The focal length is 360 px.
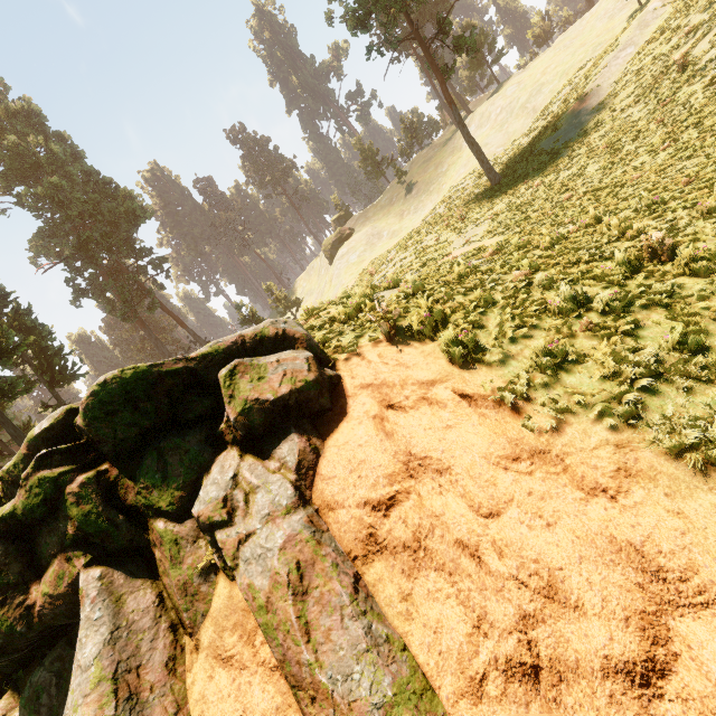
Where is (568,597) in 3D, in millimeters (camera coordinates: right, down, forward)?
(2209, 2514, 3750)

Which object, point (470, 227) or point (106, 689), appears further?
point (470, 227)

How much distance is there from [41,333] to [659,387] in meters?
32.5

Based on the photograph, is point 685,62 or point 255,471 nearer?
point 255,471

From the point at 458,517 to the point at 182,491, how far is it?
13.6 feet

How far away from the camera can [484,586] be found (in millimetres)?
4027

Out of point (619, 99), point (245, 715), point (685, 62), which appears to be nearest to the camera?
point (245, 715)

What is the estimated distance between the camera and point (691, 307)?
591cm

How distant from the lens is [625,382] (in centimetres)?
504

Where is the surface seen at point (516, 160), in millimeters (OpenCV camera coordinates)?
(11946, -14901, 27016)

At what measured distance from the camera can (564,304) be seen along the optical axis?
654cm

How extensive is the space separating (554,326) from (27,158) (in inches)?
1992

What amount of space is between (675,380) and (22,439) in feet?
76.3

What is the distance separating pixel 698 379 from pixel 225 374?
6853 mm

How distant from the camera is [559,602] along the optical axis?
3.75 meters

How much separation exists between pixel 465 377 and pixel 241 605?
468cm

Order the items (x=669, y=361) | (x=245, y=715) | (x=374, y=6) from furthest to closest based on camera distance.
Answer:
(x=374, y=6) → (x=669, y=361) → (x=245, y=715)

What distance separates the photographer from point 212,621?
5.01 meters

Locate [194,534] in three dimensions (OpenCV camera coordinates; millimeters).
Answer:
(-2511, 2699, 5484)

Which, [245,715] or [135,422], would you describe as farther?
[135,422]

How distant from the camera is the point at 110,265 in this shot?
42.2m

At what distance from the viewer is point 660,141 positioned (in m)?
14.2

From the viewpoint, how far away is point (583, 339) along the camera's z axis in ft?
19.7
